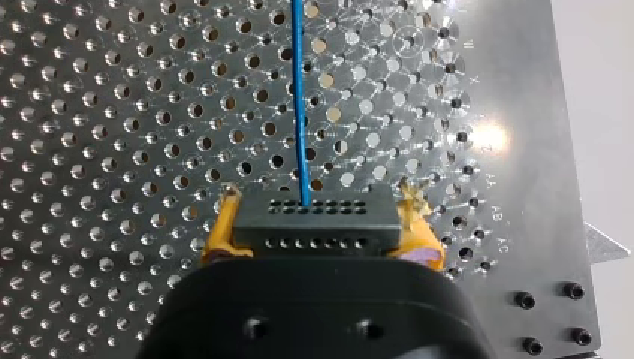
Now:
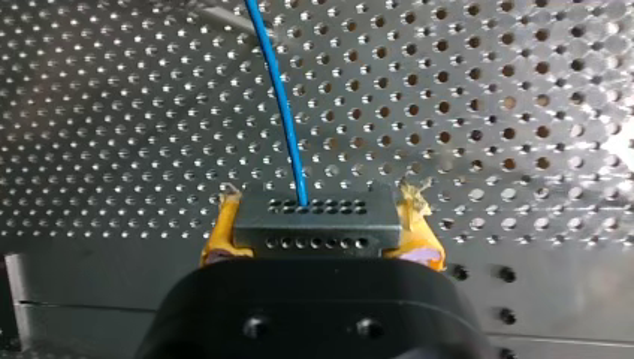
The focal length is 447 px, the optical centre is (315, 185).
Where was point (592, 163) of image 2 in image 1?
hidden
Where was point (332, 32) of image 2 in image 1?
out of view
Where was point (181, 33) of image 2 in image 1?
out of view
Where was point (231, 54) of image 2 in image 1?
out of view
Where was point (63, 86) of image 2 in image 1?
out of view
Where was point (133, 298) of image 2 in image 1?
out of view
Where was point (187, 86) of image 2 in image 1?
out of view
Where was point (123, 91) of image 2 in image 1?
out of view
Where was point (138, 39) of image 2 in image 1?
out of view
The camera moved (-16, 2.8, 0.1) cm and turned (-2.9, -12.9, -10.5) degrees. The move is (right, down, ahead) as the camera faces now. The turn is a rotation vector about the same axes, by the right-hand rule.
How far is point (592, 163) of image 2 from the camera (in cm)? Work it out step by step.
In image 1: hidden, so can't triangulate
Estimated depth ≈ 28.2 cm
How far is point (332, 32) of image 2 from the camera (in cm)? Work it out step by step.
In image 1: out of view, so can't triangulate
Estimated depth ≈ 31.4 cm
